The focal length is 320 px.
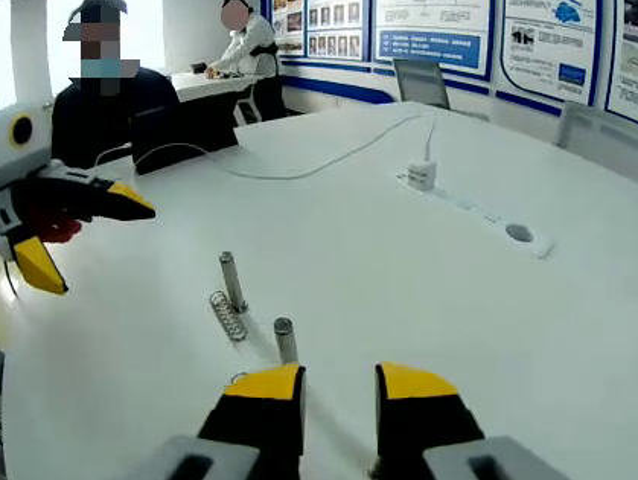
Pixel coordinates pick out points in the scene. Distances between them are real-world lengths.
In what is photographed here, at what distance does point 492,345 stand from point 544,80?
6.705 ft

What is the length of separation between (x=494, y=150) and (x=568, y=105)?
0.35 metres

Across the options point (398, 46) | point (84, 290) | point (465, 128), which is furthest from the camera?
point (398, 46)

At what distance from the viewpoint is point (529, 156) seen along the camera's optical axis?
61.2cm

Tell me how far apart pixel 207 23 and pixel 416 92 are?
3.54 m

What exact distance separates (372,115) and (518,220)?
0.62 meters

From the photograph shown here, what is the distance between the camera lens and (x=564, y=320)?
230mm

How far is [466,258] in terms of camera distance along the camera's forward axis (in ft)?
1.05

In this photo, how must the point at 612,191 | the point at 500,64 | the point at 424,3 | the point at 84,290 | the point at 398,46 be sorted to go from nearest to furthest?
the point at 84,290 → the point at 612,191 → the point at 500,64 → the point at 424,3 → the point at 398,46

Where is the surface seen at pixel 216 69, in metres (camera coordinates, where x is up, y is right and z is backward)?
(1.295, -0.814, -2.138)

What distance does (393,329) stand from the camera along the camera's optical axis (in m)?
0.25

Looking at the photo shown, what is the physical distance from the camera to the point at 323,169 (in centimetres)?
52.4

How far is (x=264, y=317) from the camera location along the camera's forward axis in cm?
26.3

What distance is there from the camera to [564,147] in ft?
2.27

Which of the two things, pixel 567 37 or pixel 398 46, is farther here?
pixel 398 46

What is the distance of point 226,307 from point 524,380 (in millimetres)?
253

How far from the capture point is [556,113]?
4.808ft

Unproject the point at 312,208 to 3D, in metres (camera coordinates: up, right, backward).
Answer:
(0.042, -0.008, -0.418)

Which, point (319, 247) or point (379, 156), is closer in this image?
point (319, 247)

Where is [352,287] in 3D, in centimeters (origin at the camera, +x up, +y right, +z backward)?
(-4.4, 3.0, -29.3)

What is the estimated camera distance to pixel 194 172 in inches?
20.98

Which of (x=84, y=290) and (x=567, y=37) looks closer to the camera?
(x=84, y=290)

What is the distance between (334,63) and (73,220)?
3437 millimetres
